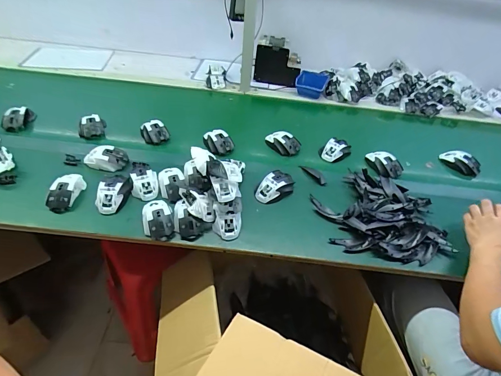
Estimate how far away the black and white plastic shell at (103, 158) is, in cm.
83.7
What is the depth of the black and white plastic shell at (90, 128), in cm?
93.9
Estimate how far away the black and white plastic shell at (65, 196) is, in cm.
75.9
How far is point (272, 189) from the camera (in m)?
0.806
